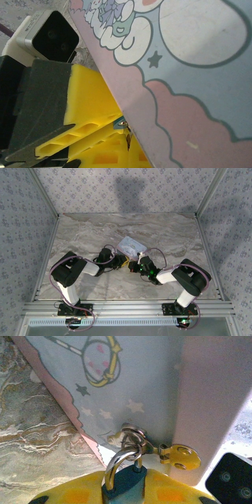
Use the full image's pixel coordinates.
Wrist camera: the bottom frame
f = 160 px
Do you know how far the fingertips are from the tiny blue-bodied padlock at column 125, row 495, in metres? The gap is 0.015 m.
